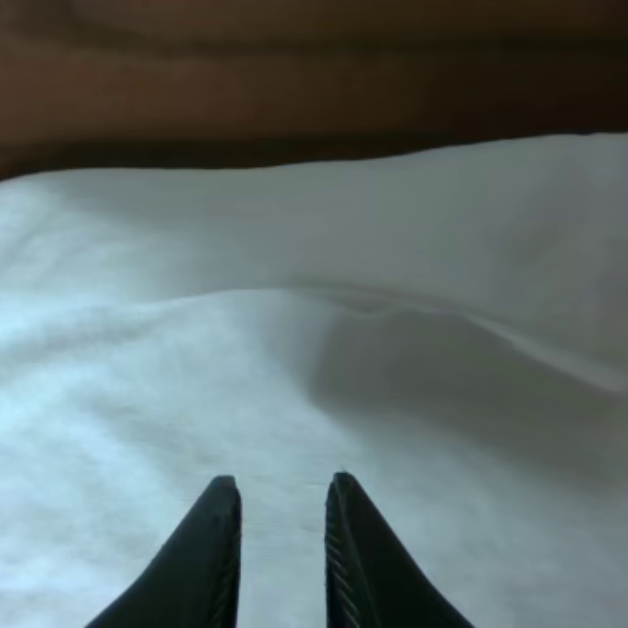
- Give the lateral move that would center the gripper on the white cloth at column 168, row 299.
- Looks like 0.027 m to the left.
- Does the TCP fall short of the white cloth at column 168, row 299 after 0.023 m along its heading? (Y/N)
- Y
- To aim the TCP right at the white cloth at column 168, row 299, is that up or down in the image?
- Head up to aim at the white cloth at column 168, row 299.
